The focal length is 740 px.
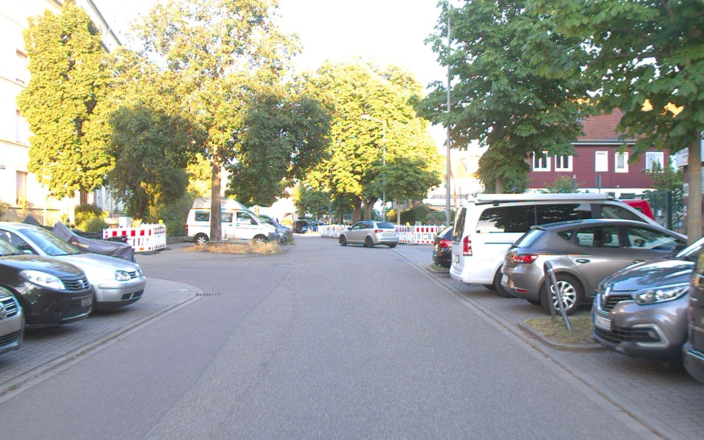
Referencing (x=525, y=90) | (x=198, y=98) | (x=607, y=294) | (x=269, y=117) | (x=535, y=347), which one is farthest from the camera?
(x=269, y=117)

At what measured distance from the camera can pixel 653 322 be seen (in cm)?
687

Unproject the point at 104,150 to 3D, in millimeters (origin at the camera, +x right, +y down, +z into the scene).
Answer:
(-11559, -3095, 34877)

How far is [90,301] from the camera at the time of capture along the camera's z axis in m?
10.3

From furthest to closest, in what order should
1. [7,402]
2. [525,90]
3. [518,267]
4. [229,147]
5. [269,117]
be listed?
[269,117], [229,147], [525,90], [518,267], [7,402]

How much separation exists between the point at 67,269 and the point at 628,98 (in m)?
8.03

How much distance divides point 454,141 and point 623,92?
1428cm

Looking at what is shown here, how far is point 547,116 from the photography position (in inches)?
804

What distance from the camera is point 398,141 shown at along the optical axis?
54226mm

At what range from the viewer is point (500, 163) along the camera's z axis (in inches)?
864

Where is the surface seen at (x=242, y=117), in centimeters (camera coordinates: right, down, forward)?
(-451, -401, 3065)

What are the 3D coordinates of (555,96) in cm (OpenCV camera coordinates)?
(605, -350, 2187)

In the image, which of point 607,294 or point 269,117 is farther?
point 269,117

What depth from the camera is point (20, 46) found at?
39.2 metres

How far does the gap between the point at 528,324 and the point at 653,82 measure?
3487mm

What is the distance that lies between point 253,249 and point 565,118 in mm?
17496

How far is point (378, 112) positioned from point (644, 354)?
58230 mm

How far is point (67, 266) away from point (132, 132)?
69.8ft

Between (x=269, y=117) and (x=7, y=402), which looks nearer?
(x=7, y=402)

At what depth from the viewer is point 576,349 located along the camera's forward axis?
8.69m

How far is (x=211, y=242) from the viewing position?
34720mm

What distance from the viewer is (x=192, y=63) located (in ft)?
106

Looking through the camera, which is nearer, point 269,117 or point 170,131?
point 170,131
